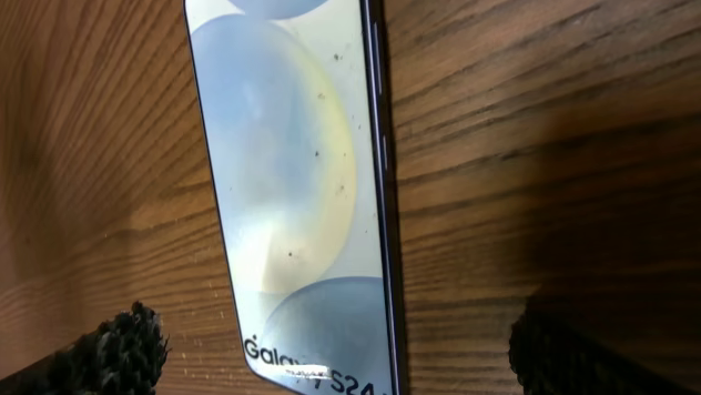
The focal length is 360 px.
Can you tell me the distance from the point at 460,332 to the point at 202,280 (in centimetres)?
12.3

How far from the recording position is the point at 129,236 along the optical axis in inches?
7.90

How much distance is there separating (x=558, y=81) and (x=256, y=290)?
12.2 cm

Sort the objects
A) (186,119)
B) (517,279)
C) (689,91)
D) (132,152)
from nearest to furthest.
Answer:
1. (689,91)
2. (517,279)
3. (186,119)
4. (132,152)

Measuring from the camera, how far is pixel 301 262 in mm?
126

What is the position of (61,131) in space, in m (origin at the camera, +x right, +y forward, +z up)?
(-0.176, 0.216, 0.040)

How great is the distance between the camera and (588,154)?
0.084 meters

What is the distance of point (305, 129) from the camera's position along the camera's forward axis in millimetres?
112

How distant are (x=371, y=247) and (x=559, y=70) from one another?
67 mm

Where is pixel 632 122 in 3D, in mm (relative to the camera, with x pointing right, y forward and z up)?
(62, 78, 16)

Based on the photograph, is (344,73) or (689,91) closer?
(689,91)

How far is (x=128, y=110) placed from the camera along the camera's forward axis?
17.5 centimetres

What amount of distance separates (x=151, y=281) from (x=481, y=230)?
0.592 ft

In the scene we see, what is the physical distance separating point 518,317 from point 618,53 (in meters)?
0.070

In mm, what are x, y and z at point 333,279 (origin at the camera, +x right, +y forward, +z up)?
(-6, 120, -27)

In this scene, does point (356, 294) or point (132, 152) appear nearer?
point (356, 294)

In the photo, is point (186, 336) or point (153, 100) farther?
point (186, 336)

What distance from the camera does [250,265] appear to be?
14.2 centimetres

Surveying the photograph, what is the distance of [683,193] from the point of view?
0.077 meters

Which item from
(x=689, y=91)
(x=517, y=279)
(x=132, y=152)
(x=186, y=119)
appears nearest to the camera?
(x=689, y=91)

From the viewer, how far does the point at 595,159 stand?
8.3 cm

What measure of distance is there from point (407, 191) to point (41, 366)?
0.298 feet

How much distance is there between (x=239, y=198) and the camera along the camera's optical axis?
0.447ft
